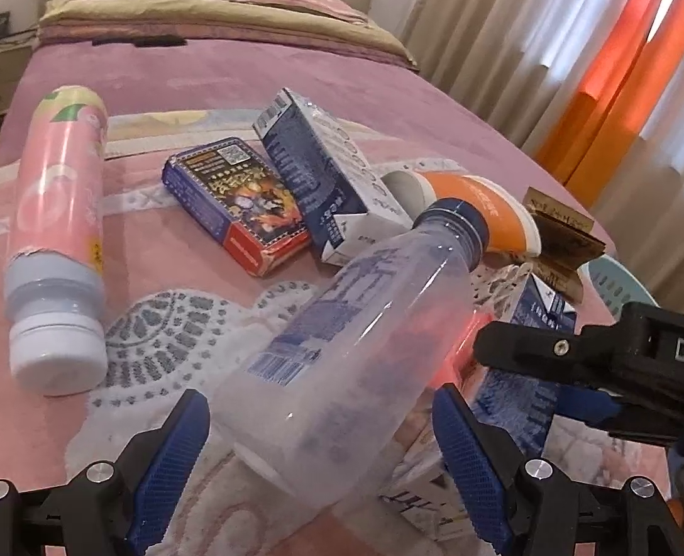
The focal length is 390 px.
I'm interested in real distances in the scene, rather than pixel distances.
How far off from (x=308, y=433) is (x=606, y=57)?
2.194m

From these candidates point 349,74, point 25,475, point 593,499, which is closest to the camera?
point 593,499

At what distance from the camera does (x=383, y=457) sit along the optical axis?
149 millimetres

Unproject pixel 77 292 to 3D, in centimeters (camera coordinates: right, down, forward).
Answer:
(-8.8, 0.4, 10.8)

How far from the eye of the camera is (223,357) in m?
0.154

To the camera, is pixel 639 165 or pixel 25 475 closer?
pixel 25 475

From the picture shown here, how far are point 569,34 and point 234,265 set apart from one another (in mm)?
2207

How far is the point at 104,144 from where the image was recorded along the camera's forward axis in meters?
0.164

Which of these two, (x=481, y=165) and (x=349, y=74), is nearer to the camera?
(x=481, y=165)

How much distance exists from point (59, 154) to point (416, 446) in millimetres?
195

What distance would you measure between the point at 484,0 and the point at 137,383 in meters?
2.575

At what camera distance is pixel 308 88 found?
3.263 ft

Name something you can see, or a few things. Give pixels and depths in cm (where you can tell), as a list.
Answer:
- dark card box (236, 206): 18.5 cm
- clear bottle (342, 351)

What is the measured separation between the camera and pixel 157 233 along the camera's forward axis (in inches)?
7.12

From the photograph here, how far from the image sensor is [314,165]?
0.643 feet

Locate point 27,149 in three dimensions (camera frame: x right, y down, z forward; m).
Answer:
(-0.138, -0.060, 0.122)

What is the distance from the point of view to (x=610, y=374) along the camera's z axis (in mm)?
93

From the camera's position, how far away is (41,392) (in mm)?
103
